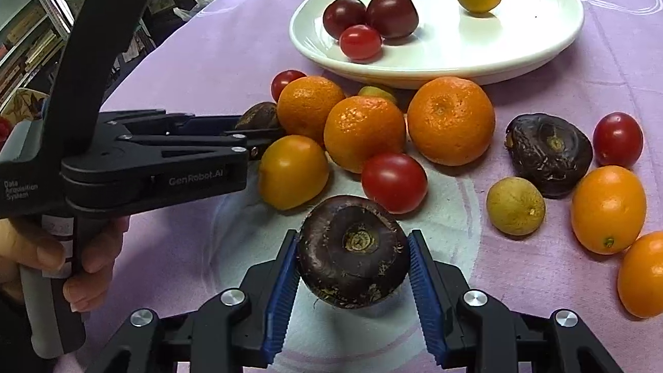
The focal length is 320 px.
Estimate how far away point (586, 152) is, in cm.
12.4
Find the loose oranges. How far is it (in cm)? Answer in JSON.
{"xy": [451, 121], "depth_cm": 14.3}
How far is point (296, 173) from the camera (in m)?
0.158
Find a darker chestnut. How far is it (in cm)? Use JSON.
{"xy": [354, 251], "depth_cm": 10.9}
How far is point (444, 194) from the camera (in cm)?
15.6
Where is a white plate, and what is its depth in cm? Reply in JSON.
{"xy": [533, 36], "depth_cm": 20.9}
